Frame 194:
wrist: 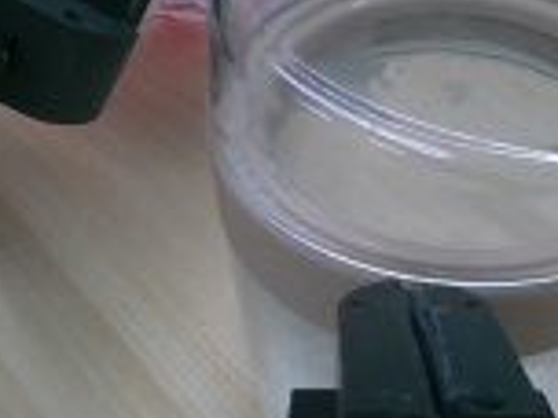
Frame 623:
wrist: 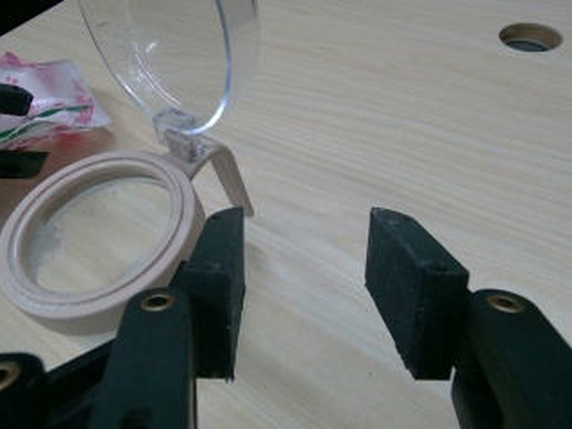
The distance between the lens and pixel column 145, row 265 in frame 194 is 23 cm.
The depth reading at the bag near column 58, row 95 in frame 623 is 32 cm.
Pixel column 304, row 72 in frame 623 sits 35 cm from the camera.
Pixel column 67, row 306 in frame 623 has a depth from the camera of 13 cm.
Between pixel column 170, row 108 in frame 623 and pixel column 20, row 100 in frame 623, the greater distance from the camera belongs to pixel column 20, row 100 in frame 623.
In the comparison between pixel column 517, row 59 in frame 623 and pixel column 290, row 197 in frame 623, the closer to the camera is pixel column 290, row 197 in frame 623.
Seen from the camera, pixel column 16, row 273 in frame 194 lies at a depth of 24 cm.
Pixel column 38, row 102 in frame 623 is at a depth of 31 cm.
